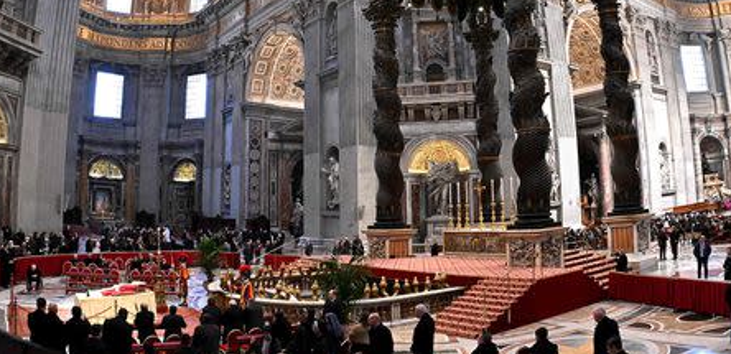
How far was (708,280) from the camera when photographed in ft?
28.5

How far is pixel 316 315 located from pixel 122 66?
31.3 m

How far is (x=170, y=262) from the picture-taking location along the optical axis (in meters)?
19.2

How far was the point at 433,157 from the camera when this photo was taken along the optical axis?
23.9 metres

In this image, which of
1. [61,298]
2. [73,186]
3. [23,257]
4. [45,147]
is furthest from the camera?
[73,186]

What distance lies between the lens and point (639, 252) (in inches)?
467

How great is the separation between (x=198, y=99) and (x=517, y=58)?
29.0 meters

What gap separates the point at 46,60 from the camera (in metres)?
21.8

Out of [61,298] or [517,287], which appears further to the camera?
[61,298]

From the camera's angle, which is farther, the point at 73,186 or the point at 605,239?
the point at 73,186

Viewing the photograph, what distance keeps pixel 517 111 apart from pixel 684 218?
15135 mm

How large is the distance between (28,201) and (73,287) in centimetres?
743

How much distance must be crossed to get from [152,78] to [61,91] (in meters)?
15.1

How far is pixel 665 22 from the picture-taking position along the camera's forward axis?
1227 inches

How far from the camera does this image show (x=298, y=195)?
33431 mm

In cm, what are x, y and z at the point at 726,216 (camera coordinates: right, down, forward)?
(1373, 149, 2063)

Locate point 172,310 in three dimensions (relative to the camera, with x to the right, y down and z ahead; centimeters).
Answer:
(-234, 165, 738)

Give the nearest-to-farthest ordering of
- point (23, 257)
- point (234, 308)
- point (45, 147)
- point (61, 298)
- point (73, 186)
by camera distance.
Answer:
point (234, 308)
point (61, 298)
point (23, 257)
point (45, 147)
point (73, 186)

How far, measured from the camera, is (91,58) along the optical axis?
3575cm

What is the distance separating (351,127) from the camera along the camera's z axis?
2299 cm

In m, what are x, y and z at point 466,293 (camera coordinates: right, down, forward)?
(1.82, 2.07, 10.06)

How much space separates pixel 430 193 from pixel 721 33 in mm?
21360

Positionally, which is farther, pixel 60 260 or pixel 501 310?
pixel 60 260
